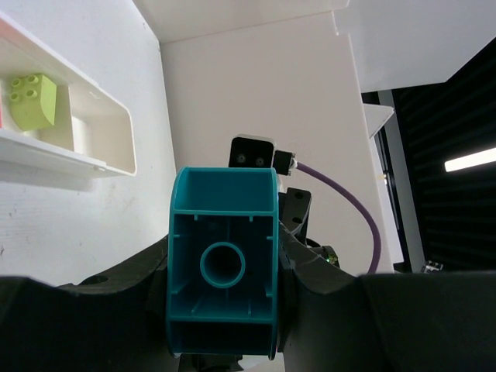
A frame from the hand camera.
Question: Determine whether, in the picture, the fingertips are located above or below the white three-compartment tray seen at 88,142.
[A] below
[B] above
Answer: [A] below

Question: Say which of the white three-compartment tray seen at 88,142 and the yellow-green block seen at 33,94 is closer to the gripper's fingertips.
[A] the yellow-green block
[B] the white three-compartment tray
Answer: [A] the yellow-green block

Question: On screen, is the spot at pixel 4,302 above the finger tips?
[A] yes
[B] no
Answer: [B] no

